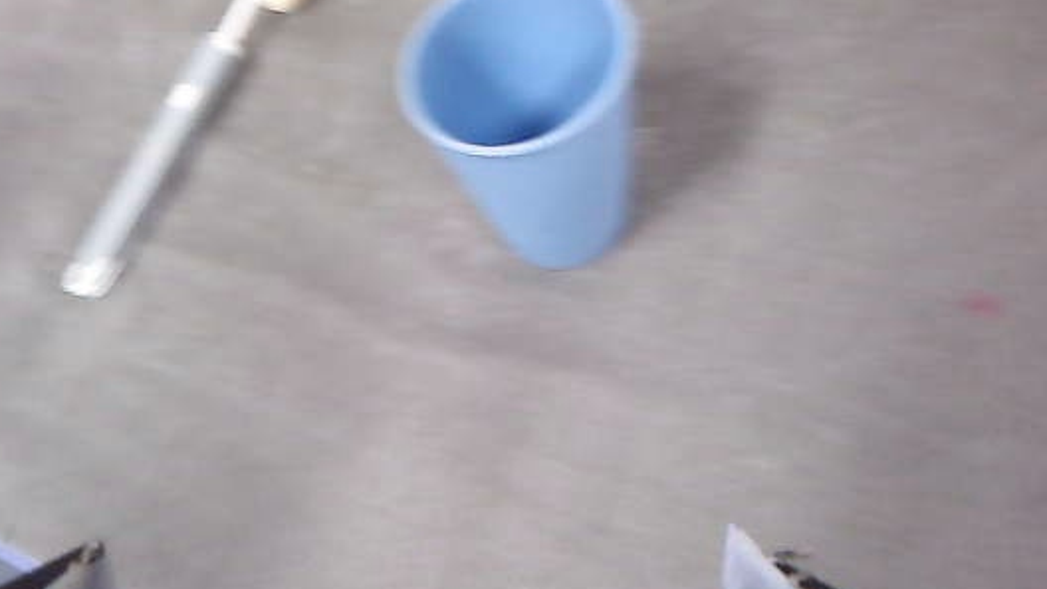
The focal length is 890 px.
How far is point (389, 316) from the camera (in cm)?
41.8
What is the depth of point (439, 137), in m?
0.311
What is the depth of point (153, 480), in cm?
42.3
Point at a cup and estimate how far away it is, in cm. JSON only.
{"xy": [520, 64], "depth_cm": 36.7}
